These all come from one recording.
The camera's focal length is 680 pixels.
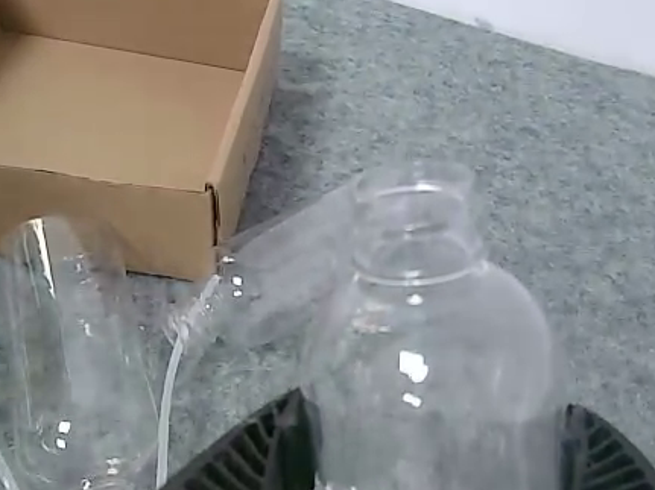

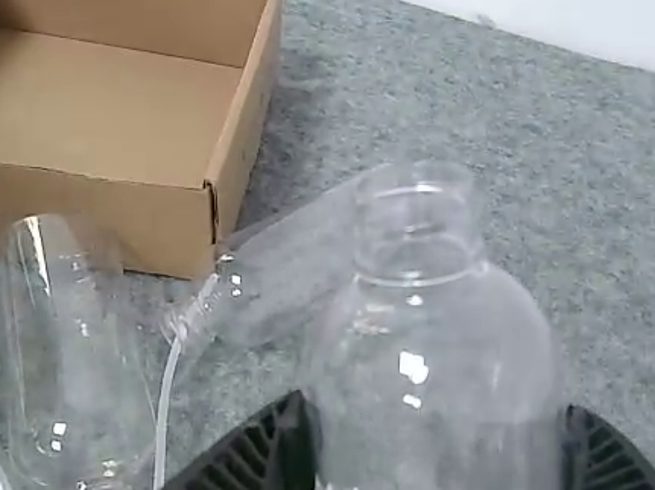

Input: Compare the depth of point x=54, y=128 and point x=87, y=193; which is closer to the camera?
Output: The nearer to the camera, of point x=54, y=128 and point x=87, y=193, is point x=87, y=193.
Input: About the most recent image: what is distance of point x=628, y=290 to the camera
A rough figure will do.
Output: Relative to the camera, point x=628, y=290 sits at a depth of 300 mm.
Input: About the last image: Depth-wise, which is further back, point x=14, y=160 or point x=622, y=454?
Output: Given point x=14, y=160 and point x=622, y=454, the farther one from the lens is point x=14, y=160.
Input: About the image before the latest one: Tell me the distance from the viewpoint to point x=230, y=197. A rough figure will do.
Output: The distance from the camera to point x=230, y=197 is 277 mm.
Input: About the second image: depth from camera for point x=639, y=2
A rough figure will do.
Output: The z-distance from the camera to point x=639, y=2 is 412 mm.
